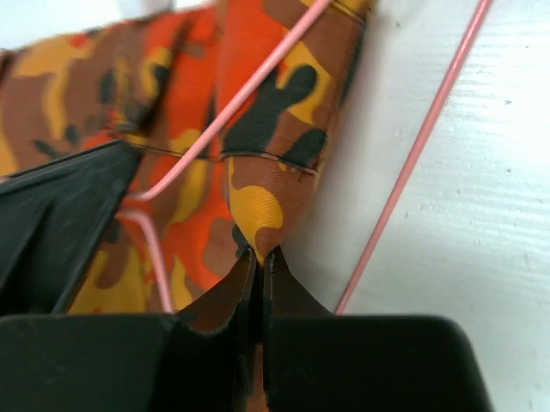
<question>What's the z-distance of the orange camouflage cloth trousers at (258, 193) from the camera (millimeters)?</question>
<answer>Maybe 129 mm.</answer>
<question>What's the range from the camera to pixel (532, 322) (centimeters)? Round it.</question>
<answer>It's roughly 14 cm from the lens.</answer>
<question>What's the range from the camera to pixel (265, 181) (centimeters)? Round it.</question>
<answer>Pixel (265, 181) sits about 13 cm away.</answer>
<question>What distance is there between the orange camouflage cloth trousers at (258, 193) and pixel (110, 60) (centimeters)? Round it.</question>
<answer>I'd say 20 cm.</answer>
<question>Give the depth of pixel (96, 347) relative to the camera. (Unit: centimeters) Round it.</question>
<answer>3 cm.</answer>
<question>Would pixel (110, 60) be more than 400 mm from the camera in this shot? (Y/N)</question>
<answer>N</answer>
